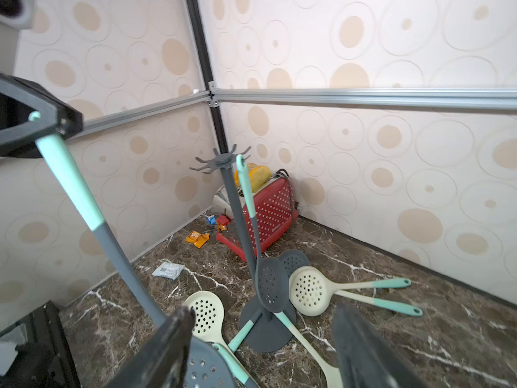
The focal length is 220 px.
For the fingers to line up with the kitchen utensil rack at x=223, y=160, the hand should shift 7 centimetres left.
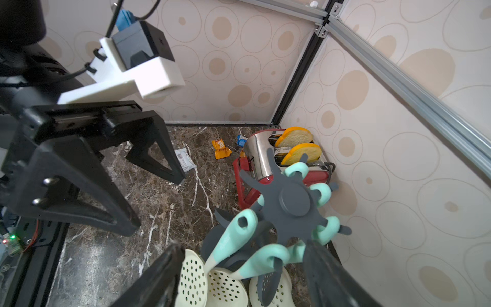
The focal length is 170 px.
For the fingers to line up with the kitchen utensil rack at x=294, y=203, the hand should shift 4 centimetres right.
